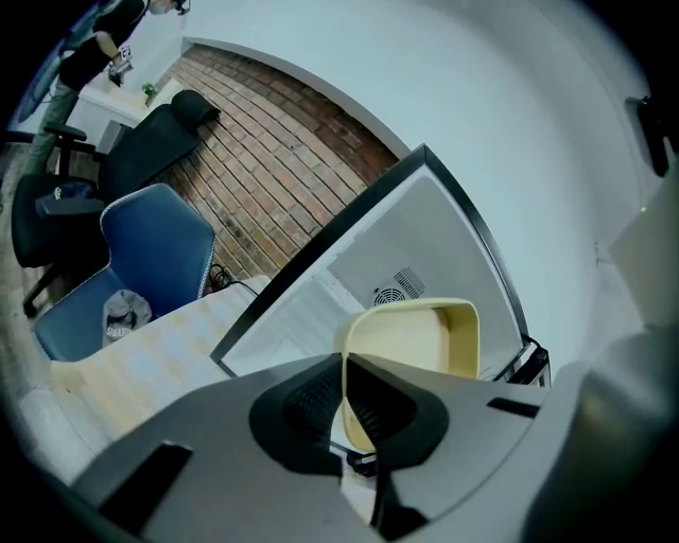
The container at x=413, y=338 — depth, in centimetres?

About 14.9 centimetres

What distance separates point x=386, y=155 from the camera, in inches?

About 21.5 inches

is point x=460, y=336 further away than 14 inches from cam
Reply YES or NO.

NO

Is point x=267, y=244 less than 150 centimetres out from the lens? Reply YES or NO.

YES

